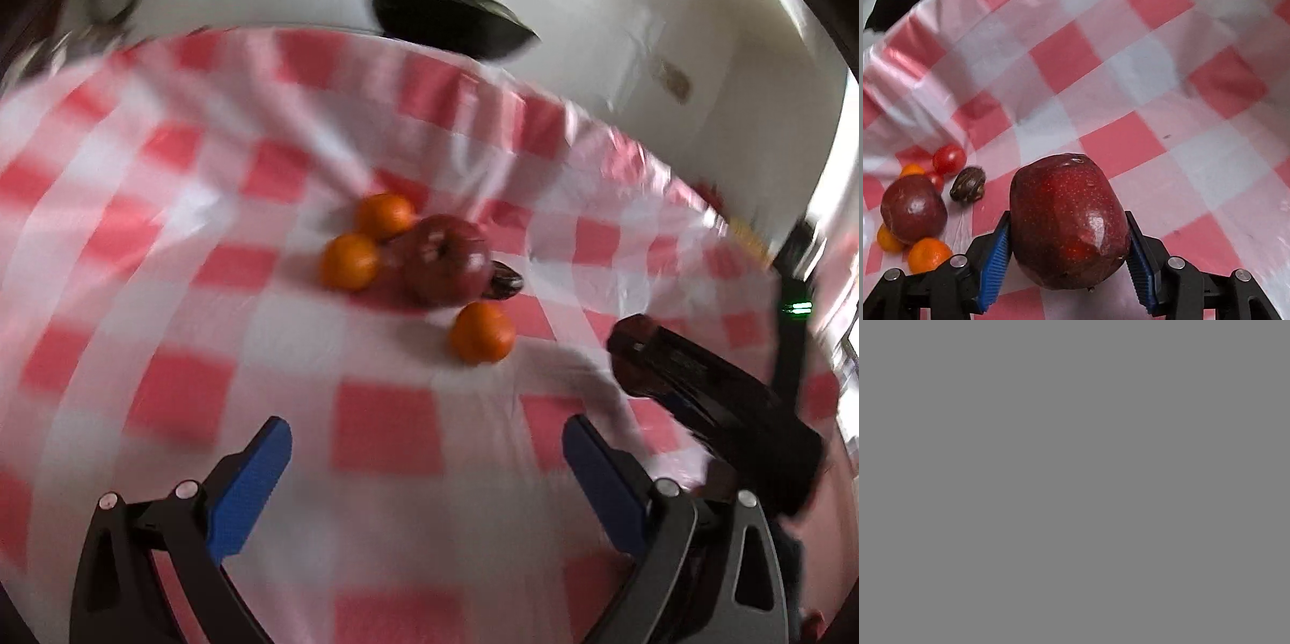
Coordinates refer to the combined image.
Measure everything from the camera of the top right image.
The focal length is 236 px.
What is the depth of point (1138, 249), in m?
0.083
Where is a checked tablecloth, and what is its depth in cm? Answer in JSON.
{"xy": [1199, 104], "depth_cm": 17.1}
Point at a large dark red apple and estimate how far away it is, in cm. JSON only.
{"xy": [1068, 224], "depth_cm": 8.0}
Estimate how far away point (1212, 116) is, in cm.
16.0
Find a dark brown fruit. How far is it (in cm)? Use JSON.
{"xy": [968, 188], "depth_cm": 18.6}
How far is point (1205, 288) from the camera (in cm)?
6.2
